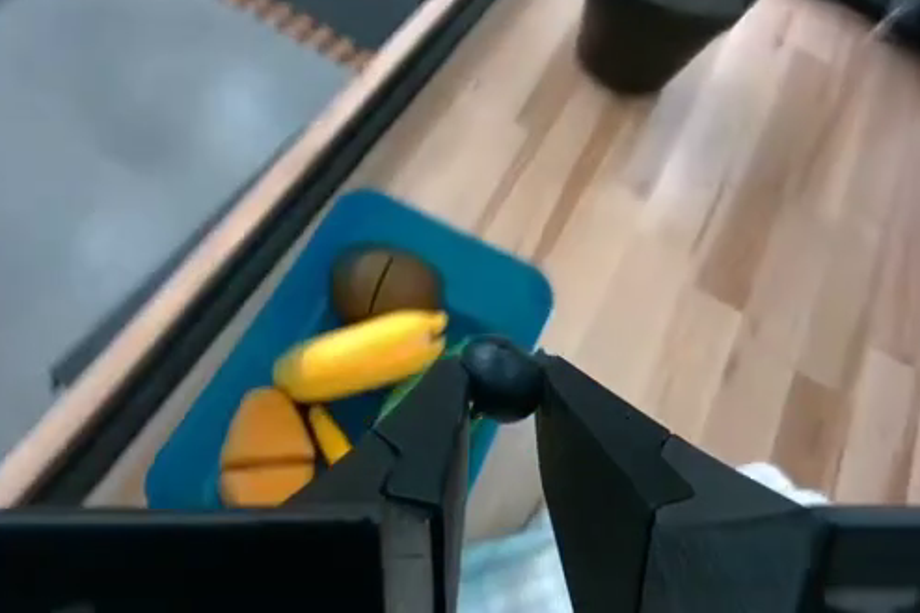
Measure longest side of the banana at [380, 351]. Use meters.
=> That's around 0.089 m.
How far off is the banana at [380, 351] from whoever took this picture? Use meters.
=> About 0.300 m from the camera.
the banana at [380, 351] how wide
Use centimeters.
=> About 3.4 cm, judging by the image.
